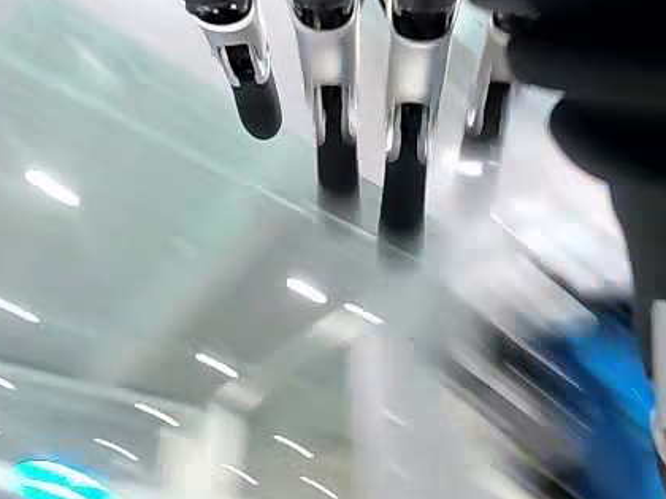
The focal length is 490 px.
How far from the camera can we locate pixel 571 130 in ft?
0.228

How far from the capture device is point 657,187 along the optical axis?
2.49 inches

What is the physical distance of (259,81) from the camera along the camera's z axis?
0.511 feet

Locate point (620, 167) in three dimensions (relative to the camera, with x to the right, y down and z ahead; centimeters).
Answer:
(4.1, -1.2, 6.6)

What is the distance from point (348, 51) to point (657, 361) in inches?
4.50

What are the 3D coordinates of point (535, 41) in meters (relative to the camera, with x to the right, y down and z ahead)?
(0.026, -0.027, 0.061)

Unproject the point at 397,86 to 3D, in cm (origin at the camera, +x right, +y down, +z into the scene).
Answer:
(1.8, -4.7, 14.0)

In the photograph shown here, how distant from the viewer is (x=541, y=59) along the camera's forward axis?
6.2 centimetres

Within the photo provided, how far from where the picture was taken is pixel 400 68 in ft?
0.441

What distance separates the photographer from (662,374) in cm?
10.8

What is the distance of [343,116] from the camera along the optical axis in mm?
159

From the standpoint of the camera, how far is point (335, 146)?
168 mm

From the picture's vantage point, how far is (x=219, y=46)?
14.0 centimetres

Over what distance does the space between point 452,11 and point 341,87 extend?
0.144ft
